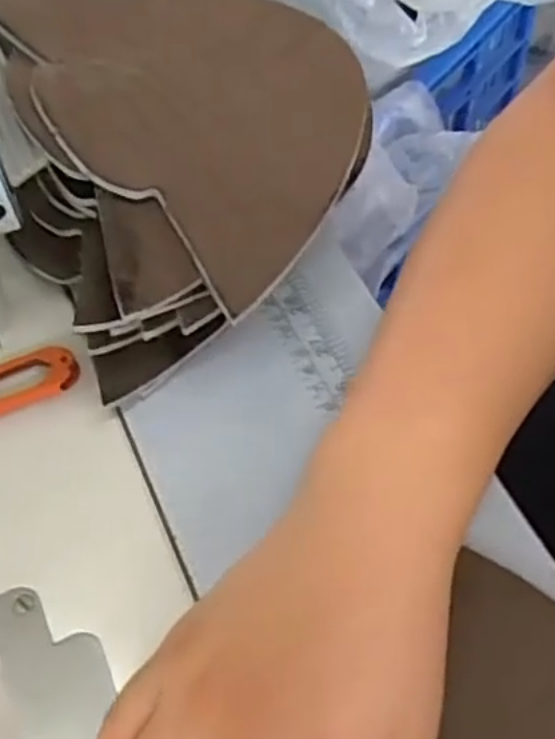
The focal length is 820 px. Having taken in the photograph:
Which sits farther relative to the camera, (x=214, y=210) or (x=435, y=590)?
(x=214, y=210)

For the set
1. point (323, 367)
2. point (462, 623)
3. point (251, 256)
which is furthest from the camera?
point (323, 367)

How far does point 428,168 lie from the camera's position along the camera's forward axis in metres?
0.629

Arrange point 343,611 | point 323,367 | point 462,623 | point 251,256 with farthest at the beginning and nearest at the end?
point 323,367, point 251,256, point 462,623, point 343,611

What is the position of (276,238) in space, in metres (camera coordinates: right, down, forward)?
(0.000, -0.054, 0.331)

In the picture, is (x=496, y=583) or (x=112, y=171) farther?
(x=112, y=171)

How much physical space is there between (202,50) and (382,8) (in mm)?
231

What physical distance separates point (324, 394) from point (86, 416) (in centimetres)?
10.2

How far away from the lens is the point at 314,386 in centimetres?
35.5

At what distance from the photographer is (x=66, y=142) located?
330 millimetres

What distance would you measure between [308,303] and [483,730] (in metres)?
0.187

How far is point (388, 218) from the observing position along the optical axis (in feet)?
1.950

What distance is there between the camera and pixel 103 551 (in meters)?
0.328

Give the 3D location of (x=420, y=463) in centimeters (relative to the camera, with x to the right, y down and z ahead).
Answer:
(4.6, 3.0, 26.7)

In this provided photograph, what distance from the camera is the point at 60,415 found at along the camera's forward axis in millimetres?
351

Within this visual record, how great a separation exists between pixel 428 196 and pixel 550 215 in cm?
33.2

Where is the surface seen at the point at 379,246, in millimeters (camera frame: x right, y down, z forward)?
(75, -90, 594)

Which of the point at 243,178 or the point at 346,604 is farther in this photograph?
the point at 243,178

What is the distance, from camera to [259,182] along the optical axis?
344 millimetres

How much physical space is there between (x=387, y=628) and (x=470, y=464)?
61mm

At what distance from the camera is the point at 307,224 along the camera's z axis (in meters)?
0.337

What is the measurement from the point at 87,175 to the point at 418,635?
0.701 ft

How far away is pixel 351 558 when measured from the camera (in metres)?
0.253
